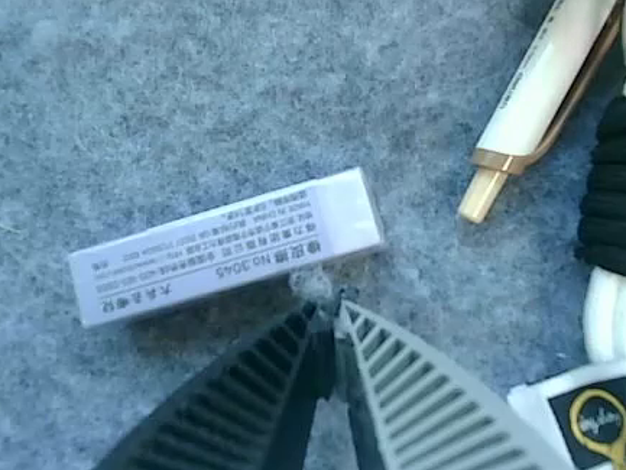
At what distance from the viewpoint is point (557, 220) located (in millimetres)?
129

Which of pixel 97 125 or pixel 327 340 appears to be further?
pixel 97 125

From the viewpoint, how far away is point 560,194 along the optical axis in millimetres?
129

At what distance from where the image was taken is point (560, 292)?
0.13 meters

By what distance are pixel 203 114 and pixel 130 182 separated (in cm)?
2.1

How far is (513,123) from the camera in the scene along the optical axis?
0.403 ft

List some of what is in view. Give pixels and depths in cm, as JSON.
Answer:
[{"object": "pen", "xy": [545, 103], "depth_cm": 12.3}, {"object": "carpet", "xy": [113, 44], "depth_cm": 14.6}, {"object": "eraser", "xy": [229, 246], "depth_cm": 12.4}]

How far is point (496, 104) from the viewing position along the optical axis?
0.13 m

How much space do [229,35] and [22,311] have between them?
0.245 ft

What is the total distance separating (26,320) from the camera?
14.6 cm

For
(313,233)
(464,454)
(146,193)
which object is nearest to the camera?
(464,454)

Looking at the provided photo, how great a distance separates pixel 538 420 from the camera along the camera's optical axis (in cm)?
11.9

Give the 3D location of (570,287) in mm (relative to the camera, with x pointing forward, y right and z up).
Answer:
(128, 51, -10)

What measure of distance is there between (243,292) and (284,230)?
0.075 ft

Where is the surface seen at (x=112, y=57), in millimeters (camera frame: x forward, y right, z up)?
(146, -44, 39)

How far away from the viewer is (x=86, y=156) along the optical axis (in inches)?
5.75

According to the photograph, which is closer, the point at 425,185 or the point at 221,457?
the point at 221,457
